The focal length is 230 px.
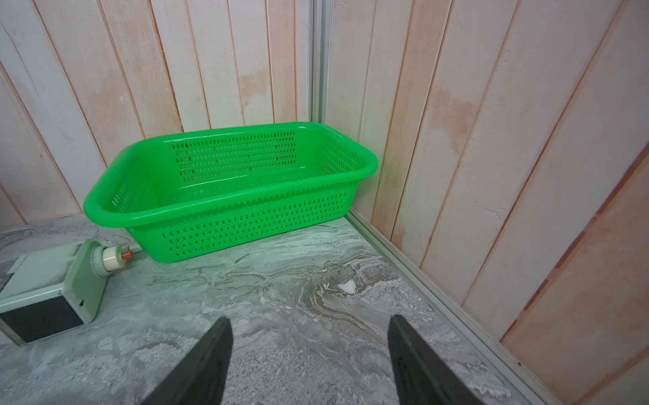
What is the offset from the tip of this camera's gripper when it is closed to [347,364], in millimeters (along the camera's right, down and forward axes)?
(32, 91, 114)

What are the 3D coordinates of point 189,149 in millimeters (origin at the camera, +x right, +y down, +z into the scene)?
(-237, -91, 438)

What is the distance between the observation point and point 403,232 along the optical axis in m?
0.38

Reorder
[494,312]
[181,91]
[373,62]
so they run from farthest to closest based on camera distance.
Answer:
[181,91], [373,62], [494,312]

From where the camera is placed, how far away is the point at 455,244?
303mm

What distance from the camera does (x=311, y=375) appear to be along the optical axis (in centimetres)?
20.1

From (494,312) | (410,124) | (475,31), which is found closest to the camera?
(475,31)

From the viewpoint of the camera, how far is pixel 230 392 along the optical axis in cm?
19.1

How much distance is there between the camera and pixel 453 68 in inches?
10.39

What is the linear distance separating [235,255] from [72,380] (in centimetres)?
17.4

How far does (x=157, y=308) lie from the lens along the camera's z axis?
251 mm

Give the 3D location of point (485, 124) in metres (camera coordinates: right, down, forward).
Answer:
(0.188, -0.076, 0.245)

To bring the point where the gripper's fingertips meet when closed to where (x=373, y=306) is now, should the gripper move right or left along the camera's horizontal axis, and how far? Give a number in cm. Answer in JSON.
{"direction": "right", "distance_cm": 6.8}

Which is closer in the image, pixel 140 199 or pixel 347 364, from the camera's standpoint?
pixel 347 364

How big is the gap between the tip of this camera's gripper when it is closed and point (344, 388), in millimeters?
143

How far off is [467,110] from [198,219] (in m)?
0.33

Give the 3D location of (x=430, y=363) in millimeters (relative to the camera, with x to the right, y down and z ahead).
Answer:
(36, 46, 68)

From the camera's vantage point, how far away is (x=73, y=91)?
0.37 metres

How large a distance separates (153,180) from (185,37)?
9.54 inches

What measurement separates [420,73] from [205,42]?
1.222 feet

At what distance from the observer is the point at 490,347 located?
0.822ft

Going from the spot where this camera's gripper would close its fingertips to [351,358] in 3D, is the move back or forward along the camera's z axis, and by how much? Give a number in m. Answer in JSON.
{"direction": "forward", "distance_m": 0.118}

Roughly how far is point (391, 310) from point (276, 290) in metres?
0.13

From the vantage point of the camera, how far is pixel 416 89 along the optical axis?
31.1 centimetres

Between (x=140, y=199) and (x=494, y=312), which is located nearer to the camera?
(x=494, y=312)

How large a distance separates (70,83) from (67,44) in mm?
53

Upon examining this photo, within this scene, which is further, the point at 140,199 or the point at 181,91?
the point at 181,91
